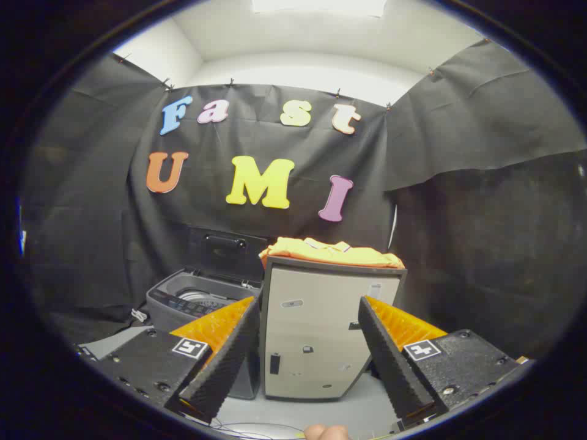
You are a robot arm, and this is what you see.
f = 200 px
- For this image, is the camera closer to the spot at (438, 238) or not, when compared with the spot at (224, 88)?
= yes
- How far is the spot at (312, 112) from the spot at (224, 88) (meters)?
= 0.668
- Is the spot at (307, 316) nearer to the camera than the spot at (403, 239), or the other way round?
= spot at (307, 316)
- Estimate depth: the spot at (235, 198). Report lengths in meters.
= 1.077
- Looking at this photo, what's the depth of the spot at (312, 112) (meters)?
= 1.092
- Looking at this photo, what's the depth of the spot at (197, 117) (meters)?
= 1.012
